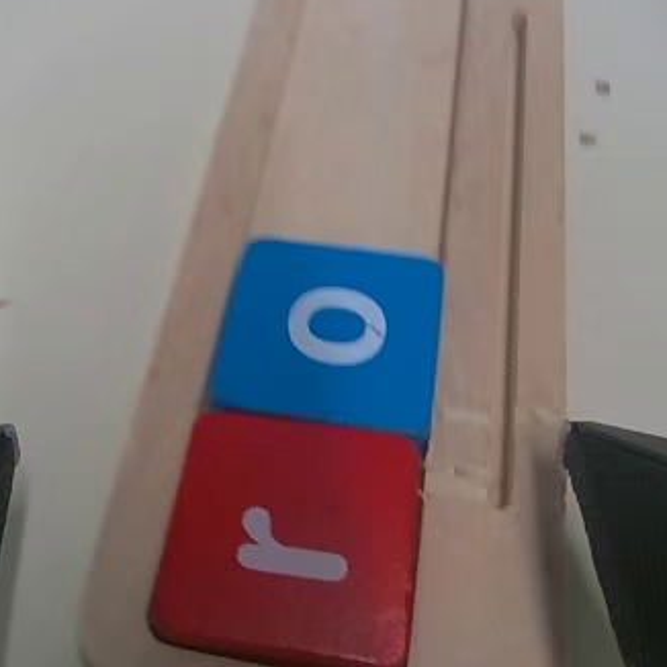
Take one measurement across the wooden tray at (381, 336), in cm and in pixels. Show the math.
True size ≈ 6.1 cm
Edges: (163, 323), (563, 348)
Size in pixels = √((563 - 163)² + (348 - 323)²) = 401 px
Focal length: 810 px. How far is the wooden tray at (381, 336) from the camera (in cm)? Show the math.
Depth = focal length · true size / size in pixels = 810 · 6.1 / 401 = 12.3 cm
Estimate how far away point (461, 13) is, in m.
0.165
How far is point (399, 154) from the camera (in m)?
0.145
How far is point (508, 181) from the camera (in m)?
0.141
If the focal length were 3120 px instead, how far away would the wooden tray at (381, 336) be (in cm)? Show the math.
Depth = focal length · true size / size in pixels = 3120 · 6.1 / 401 = 47.5 cm
